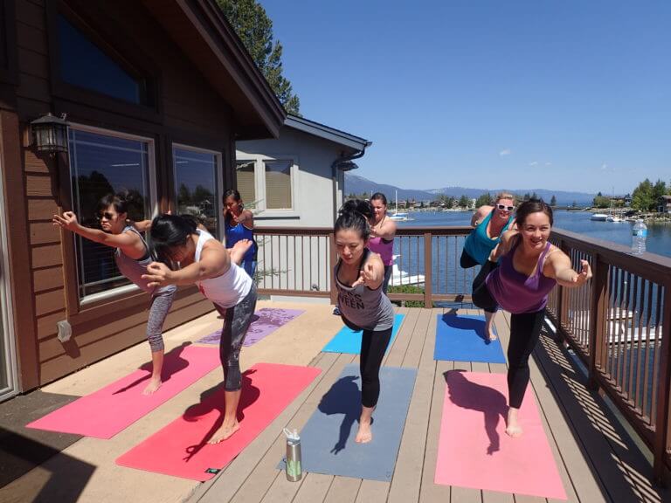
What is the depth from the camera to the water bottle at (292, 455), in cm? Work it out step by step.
Edges: (292, 430), (294, 482)
True size parallel to the image plane ~ 25.2 cm
Apparent size = sqrt((294 - 292)**2 + (482 - 430)**2) = 52 px
Focal length ~ 440 px
Distance = focal length * true size / apparent size = 440 * 25.2 / 52 = 213.2 cm
